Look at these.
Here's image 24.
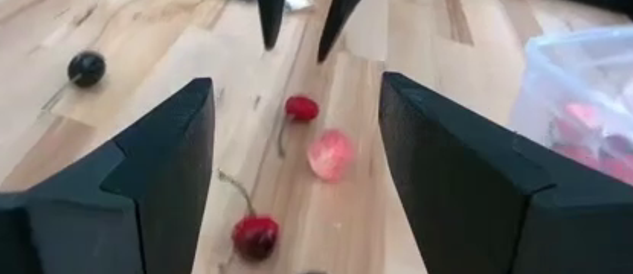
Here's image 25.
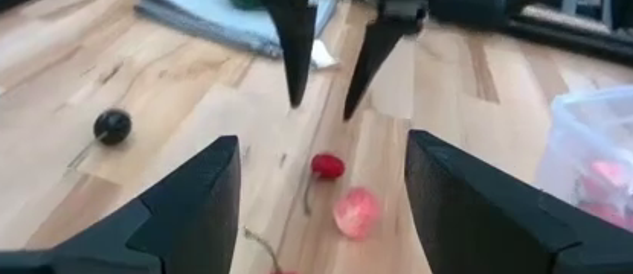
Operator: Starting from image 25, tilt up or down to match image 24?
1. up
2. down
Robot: 2.
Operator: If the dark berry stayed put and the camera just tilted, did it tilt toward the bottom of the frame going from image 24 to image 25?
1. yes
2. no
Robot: 2.
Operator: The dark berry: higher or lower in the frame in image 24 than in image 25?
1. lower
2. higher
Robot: 2.
